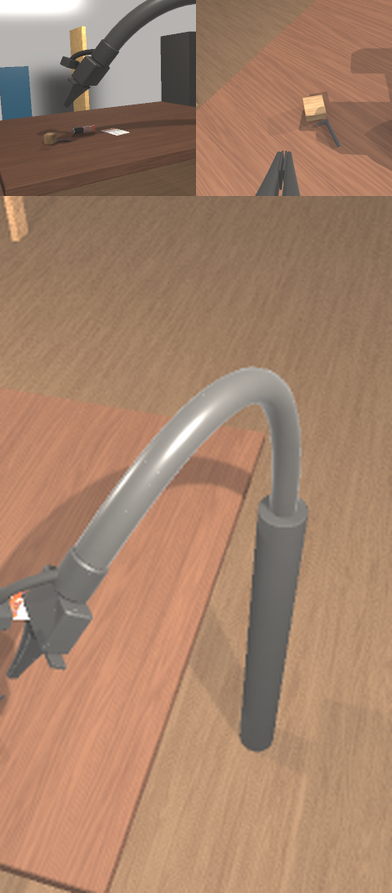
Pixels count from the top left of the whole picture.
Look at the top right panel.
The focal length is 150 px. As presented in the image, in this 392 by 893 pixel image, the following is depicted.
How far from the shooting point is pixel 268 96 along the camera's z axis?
244 mm

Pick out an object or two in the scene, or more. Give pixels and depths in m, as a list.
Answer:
- hex key (330, 131): 0.204 m
- cube (314, 108): 0.197 m

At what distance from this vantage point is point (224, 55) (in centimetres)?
143.4

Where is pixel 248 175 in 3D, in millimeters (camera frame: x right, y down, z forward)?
(-61, 104, 198)

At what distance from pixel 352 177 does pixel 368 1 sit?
0.330 metres

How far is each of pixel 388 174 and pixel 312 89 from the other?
14.7cm

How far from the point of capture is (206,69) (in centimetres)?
138.7

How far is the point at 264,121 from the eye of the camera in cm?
22.7

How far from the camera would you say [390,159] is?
0.185m

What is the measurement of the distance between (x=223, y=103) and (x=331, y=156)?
18.8 centimetres

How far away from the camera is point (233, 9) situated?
1.714m

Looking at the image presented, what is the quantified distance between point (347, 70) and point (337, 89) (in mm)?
39

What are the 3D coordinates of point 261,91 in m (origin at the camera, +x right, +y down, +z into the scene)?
(-0.055, -0.011, 0.250)

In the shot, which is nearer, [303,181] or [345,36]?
[303,181]

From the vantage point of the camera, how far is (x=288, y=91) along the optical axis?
24.3 centimetres

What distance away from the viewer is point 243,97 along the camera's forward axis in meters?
0.250
